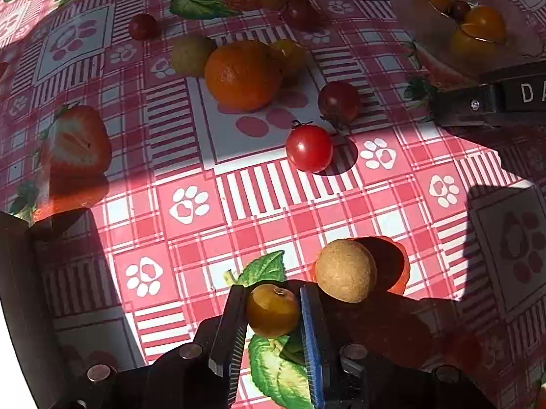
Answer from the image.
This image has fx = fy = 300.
**Suppose the tan round fruit located at [346, 270] is dragged straight away from the orange located at [243, 75]. Which way does it move in the camera's view, left or right?**
Right

**In a mirror-image copy of this photo, is the tan round fruit located at [346, 270] to the right or left of the orange located at [243, 75]?**
Left

